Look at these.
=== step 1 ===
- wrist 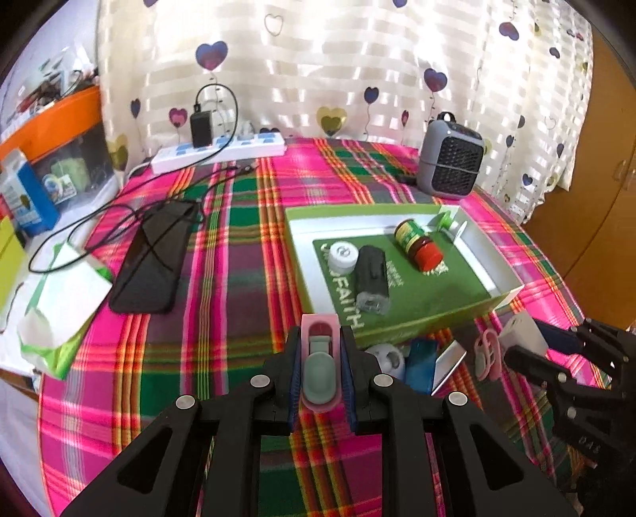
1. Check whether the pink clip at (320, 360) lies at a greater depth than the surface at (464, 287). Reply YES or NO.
NO.
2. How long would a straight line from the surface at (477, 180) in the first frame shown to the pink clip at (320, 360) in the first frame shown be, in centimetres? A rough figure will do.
It comes to 84 cm.
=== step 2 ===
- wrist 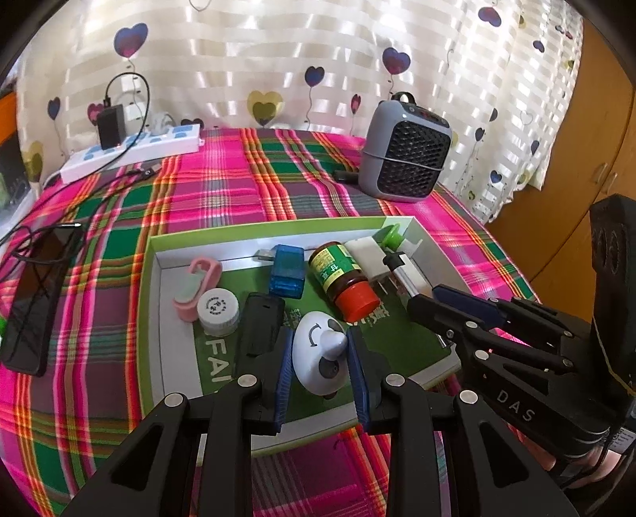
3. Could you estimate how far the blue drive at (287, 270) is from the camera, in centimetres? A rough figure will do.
It's roughly 16 cm from the lens.
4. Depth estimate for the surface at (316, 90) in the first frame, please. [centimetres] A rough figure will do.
It's roughly 41 cm from the lens.
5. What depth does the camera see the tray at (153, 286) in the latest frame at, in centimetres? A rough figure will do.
Depth: 14 cm.
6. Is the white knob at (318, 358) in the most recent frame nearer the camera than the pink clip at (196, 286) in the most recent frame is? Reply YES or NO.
YES.
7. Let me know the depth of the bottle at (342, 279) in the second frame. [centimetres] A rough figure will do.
Its depth is about 16 cm.
